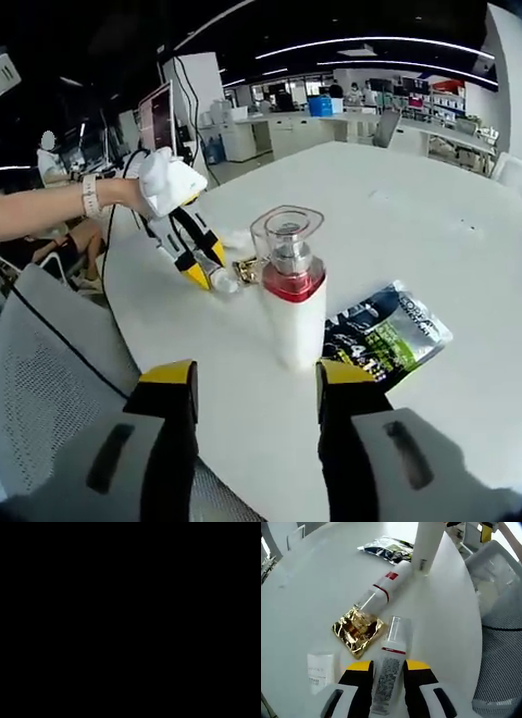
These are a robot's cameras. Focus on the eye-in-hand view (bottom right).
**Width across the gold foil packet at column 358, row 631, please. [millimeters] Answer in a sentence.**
The true width of the gold foil packet at column 358, row 631 is 58 mm.

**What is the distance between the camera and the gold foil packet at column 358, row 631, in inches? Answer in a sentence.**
The gold foil packet at column 358, row 631 sits 5.4 in from the camera.

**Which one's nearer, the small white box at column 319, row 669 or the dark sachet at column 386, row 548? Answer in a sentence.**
Checking the small white box at column 319, row 669 against the dark sachet at column 386, row 548, the one with less depth is the small white box.

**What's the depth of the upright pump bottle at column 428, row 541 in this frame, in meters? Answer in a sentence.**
Seen from the camera, the upright pump bottle at column 428, row 541 lies at a depth of 0.107 m.

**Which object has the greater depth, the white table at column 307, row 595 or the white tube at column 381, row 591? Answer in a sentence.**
Of the white table at column 307, row 595 and the white tube at column 381, row 591, the one with the larger depth is the white table.

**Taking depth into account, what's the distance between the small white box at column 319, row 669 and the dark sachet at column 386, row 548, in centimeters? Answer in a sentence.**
The real-world distance between the small white box at column 319, row 669 and the dark sachet at column 386, row 548 is approximately 28.9 cm.

